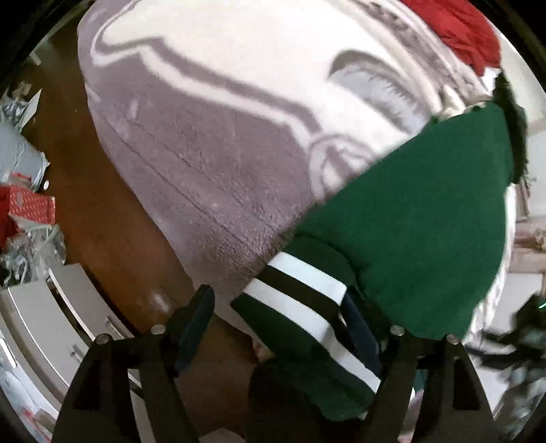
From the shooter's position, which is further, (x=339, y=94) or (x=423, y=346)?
(x=339, y=94)

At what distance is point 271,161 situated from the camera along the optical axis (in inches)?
6.51

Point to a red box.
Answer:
[30, 204]

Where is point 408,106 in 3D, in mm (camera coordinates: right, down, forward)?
(176, -163, 198)

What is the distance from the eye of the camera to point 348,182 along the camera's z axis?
175mm

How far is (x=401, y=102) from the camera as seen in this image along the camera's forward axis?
0.195 metres

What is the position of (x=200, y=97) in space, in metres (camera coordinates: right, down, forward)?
(-0.067, -0.121, 0.153)

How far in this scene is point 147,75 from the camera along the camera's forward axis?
14.2 centimetres

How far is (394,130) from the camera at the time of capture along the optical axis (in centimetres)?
18.8

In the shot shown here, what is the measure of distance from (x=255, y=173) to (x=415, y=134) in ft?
0.681

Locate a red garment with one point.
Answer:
(457, 30)

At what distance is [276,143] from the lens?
0.164 m

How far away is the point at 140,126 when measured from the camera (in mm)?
160

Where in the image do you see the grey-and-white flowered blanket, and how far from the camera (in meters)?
(222, 136), 0.162 meters

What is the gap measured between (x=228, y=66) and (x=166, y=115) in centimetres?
7.6

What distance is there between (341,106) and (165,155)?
176mm

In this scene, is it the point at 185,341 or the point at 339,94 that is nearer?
the point at 185,341

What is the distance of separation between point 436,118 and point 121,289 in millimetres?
895

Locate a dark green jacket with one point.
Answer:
[409, 222]

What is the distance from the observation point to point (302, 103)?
0.547 feet

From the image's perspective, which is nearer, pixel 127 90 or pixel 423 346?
pixel 423 346
